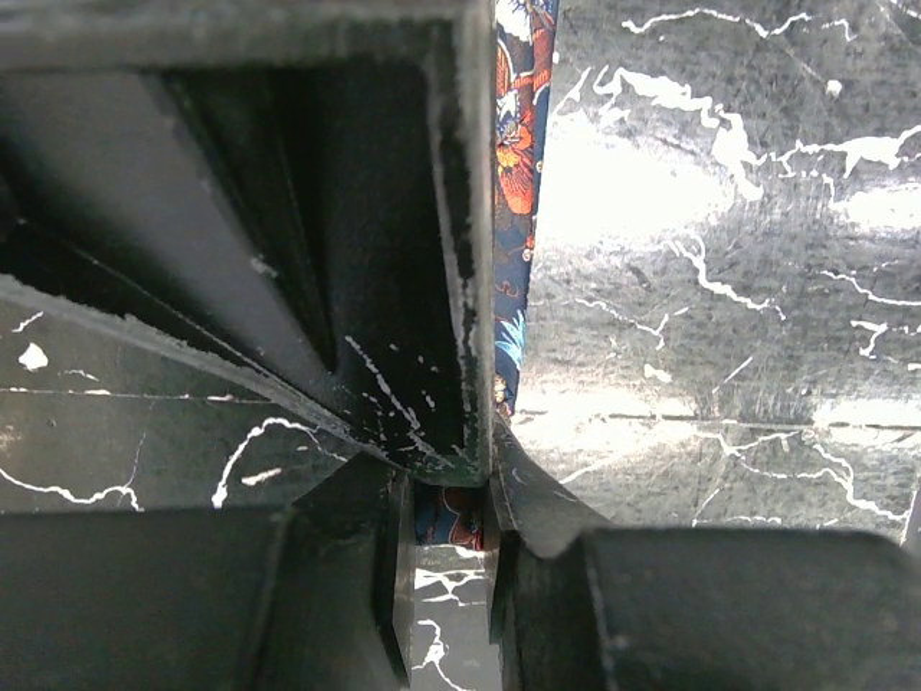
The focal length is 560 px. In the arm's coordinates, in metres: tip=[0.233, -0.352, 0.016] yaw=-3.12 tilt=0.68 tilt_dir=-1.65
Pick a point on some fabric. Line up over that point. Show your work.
Fabric: pixel (525, 22)
Where the gripper would land: (453, 415)
Offset right in the picture ≈ 0.013 m
Offset up in the picture ≈ 0.095 m
Picture right, in the arm's axes = (cos(yaw), sin(yaw)) = (cos(-3.12), sin(-3.12)) = (-1.000, -0.022)
Picture up, in the arm's axes = (-sin(yaw), cos(yaw)) = (0.022, -1.000)
Move = offset right * picture right + offset up * picture up = 0.013 * (-1.000, -0.022) + 0.095 * (0.022, -1.000) = (-0.011, -0.095) m
Goal = tip + move = (0.233, -0.352) + (-0.011, -0.095) = (0.222, -0.447) m
Length of the move = sqrt((-0.011)^2 + (-0.095)^2) = 0.096 m
Lined up before the move (within 0.02 m)? 0.096 >= 0.02, so no
